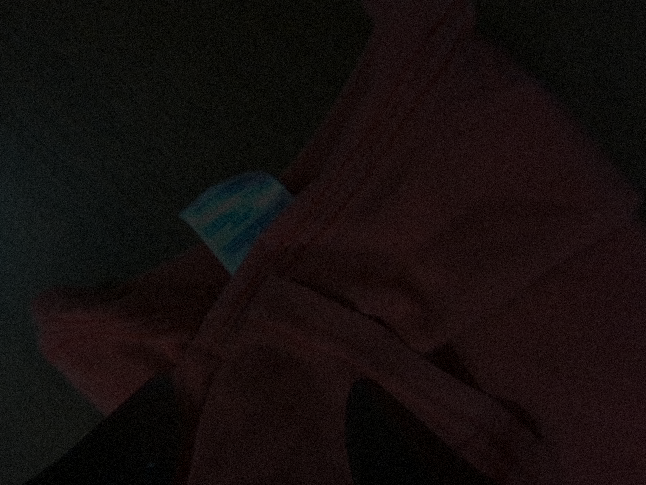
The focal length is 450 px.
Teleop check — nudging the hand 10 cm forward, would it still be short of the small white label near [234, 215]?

no

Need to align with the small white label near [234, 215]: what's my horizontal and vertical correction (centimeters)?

left 0.9, up 1.6

